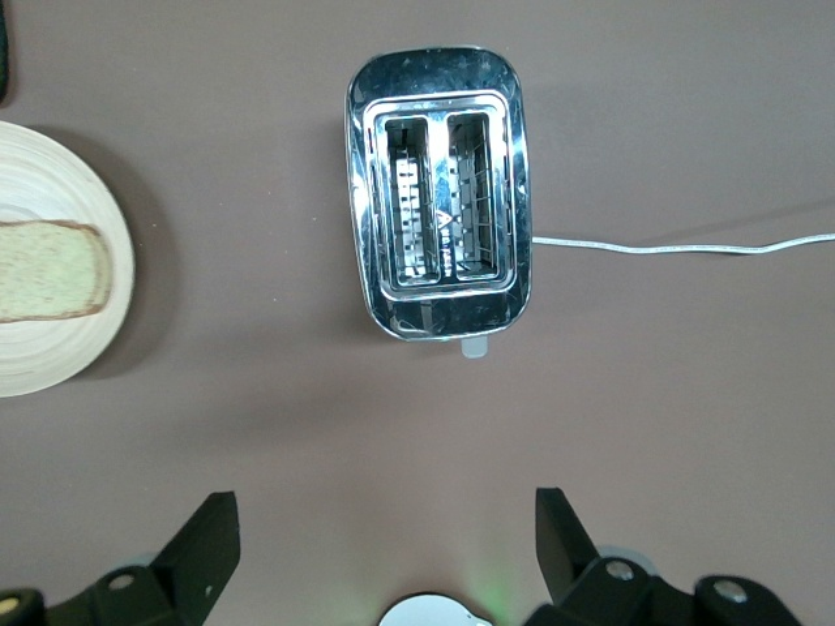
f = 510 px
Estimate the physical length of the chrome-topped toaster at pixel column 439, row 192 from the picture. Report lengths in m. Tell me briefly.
Looks like 0.245 m.
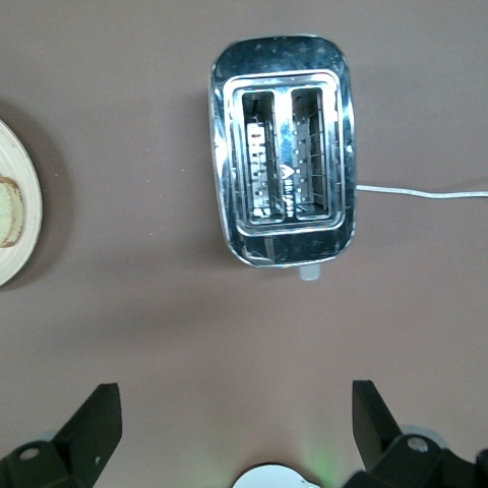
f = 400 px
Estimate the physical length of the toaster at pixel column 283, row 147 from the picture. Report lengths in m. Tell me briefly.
Looks like 0.245 m.
